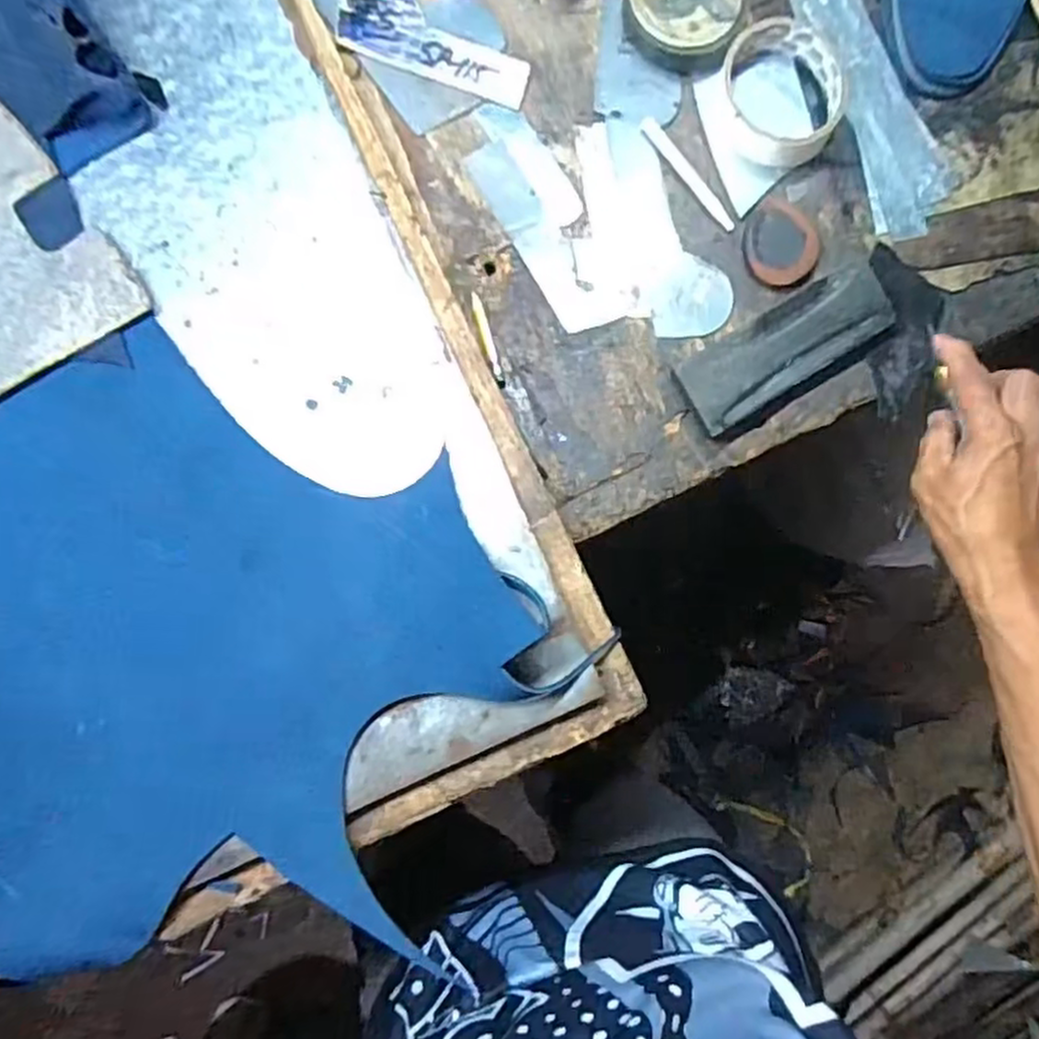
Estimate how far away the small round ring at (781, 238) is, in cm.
49.1
